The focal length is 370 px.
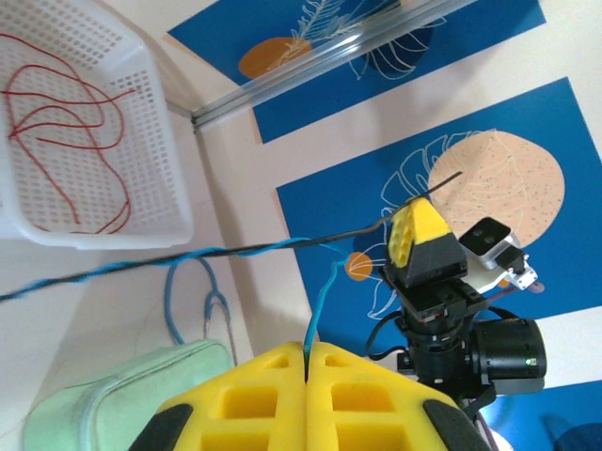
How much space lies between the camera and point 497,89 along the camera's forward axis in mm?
716

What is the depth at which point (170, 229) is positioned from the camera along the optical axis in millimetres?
547

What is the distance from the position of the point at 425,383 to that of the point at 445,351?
0.048m

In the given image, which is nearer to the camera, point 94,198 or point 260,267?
point 94,198

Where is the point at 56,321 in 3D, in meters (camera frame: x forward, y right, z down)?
(0.431, -0.288, 0.114)

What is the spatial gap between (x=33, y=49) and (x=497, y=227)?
2.079ft

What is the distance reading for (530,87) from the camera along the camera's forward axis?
697mm

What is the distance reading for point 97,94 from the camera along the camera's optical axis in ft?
1.923

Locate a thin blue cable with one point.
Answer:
(320,299)

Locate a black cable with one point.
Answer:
(282, 246)

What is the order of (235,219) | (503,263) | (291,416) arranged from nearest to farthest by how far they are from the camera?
(291,416) < (503,263) < (235,219)

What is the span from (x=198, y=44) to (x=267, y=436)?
0.746 meters

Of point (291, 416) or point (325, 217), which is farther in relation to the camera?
point (325, 217)

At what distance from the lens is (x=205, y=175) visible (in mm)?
855

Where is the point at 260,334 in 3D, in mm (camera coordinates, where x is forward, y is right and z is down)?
(871, -98, 257)

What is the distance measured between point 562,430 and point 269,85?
909 millimetres

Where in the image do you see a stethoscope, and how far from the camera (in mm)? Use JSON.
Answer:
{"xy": [169, 302], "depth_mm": 608}

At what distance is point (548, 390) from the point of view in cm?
67.7

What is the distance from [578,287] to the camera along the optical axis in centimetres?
66.5

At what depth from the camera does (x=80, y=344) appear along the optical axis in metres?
0.449
